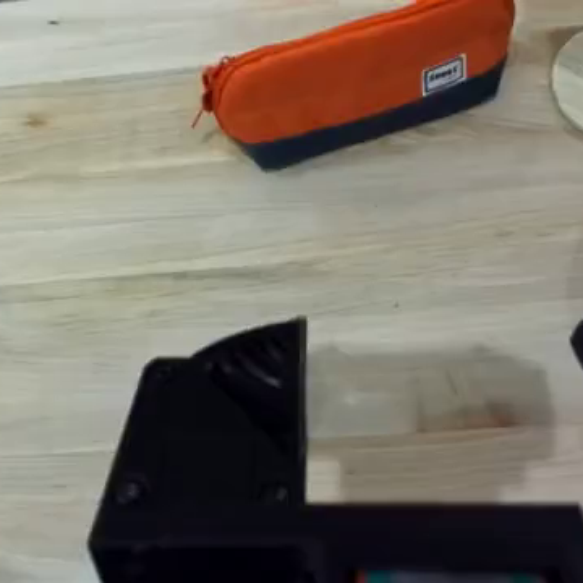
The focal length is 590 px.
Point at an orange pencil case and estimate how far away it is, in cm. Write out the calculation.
Pixel: (361, 78)
Opposite edges: (218, 123), (512, 34)
Apparent size = sqrt((512 - 218)**2 + (123 - 34)**2) = 307 px
Real size ~ 23.4 cm
Distance = focal length * real size / apparent size = 590 * 23.4 / 307 = 45.0 cm
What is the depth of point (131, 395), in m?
0.465
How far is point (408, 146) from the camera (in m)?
0.489
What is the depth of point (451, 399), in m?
0.439
